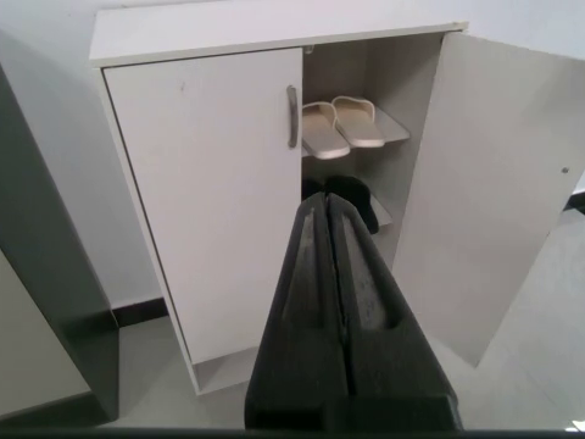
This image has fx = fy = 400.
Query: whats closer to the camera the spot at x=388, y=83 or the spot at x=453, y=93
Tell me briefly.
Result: The spot at x=453, y=93 is nearer the lens.
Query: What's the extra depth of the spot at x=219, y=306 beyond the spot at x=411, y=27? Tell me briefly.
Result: It's 17.5 cm deeper.
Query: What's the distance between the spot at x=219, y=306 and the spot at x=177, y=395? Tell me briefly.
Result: My estimate is 33.7 cm.
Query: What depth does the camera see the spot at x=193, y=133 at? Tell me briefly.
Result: It's roughly 51.3 cm from the lens.
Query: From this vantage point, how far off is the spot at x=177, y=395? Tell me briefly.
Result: The camera is 90.2 cm from the spot at x=177, y=395.
